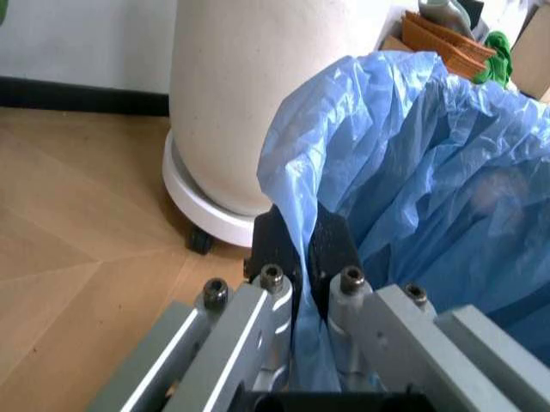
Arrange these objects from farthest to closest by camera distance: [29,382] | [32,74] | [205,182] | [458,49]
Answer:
[458,49] → [32,74] → [205,182] → [29,382]

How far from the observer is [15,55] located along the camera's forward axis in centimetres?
68.1

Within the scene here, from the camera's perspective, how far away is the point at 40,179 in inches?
24.41

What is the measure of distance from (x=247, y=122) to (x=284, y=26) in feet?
0.437

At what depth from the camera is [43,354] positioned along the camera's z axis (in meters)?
0.435

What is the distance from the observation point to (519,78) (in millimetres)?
1737

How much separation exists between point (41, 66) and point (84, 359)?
0.602m

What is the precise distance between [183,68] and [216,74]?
0.087 metres

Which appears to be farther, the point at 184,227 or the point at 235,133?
the point at 184,227

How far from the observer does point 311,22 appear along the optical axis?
0.420 metres

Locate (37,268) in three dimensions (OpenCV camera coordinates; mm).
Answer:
(-430, 84, 507)

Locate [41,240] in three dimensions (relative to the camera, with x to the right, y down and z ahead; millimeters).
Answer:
(-450, 49, 540)

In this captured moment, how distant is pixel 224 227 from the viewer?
0.602 metres

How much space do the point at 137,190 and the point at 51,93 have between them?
32.4 centimetres

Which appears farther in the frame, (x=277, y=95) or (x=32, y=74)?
(x=32, y=74)

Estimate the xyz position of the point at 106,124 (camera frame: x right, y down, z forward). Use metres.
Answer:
(-0.486, -0.180, 0.810)

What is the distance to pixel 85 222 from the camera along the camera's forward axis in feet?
1.962

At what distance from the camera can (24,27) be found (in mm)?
665

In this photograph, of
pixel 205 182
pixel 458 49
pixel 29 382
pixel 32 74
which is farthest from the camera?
pixel 458 49

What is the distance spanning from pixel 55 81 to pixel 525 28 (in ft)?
7.620

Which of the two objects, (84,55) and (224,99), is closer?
(224,99)

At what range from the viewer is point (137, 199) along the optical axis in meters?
0.685

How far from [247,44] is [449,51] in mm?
1049
